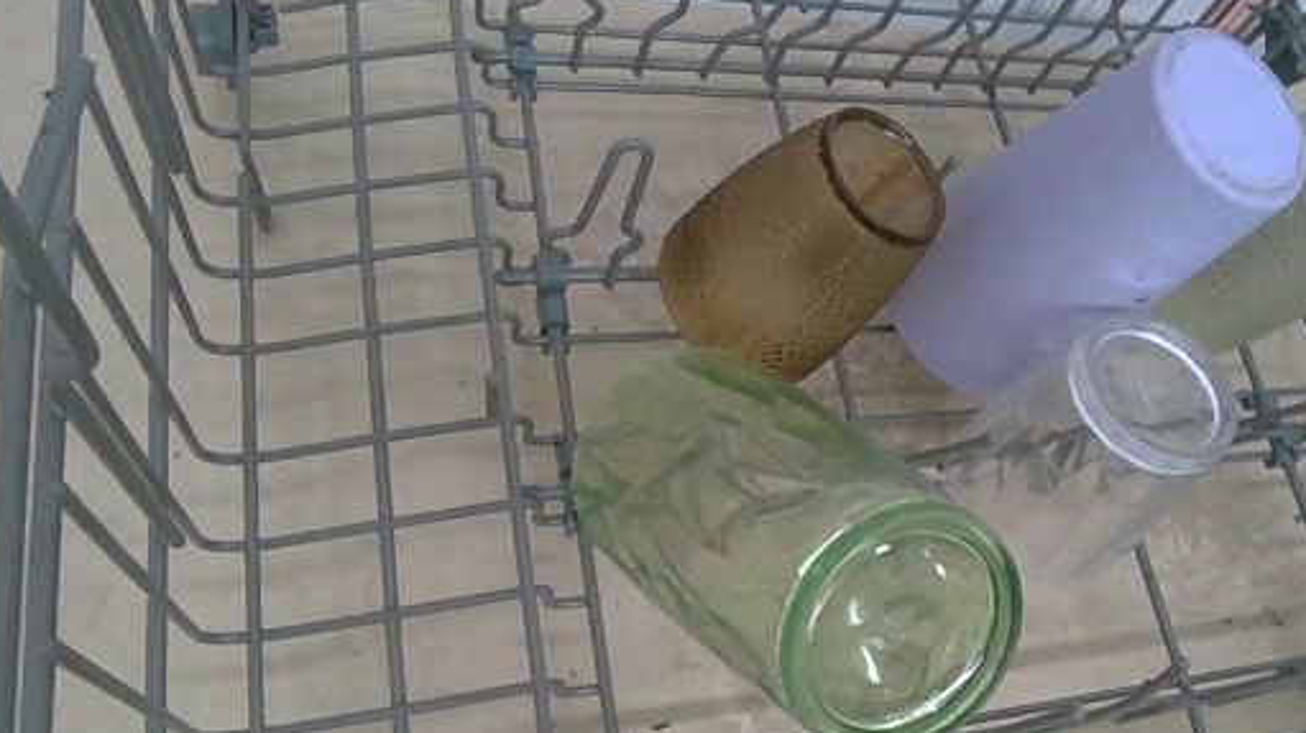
To land on the amber cup, should the dish rack at (x=307, y=348) move up or down on screen? -> up
From what you can see, is the amber cup too wide to fit between fingers opened to 5 inches? -> no
In the picture, would the dish rack at (x=307, y=348) be moved right or left to get to the amber cup? -> right
